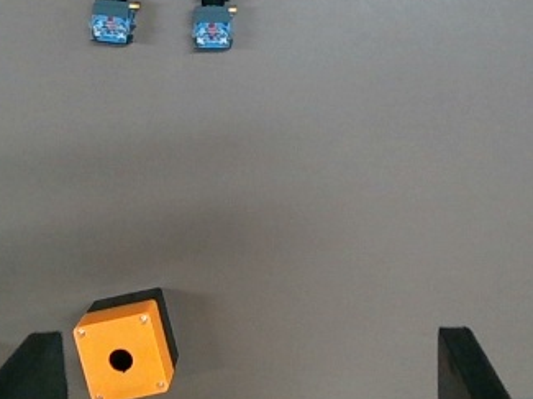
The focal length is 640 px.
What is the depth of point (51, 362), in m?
0.141
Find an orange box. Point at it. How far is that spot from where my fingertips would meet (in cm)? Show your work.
Where the fingertips would meet: pixel (252, 340), depth ≈ 16.4 cm
Orange box: pixel (123, 337), depth ≈ 57.8 cm
Forward = object depth - fingertip depth = 57.8 - 16.4 = 41.4 cm
Right of the fingertips ≈ -14.5 cm
Down from the fingertips ≈ 14.9 cm
Distance = √(forward² + right² + down²) = √(41.4² + (-14.5)² + 14.9²) = 46.3 cm
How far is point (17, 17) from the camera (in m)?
0.608
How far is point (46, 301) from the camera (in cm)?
63.6
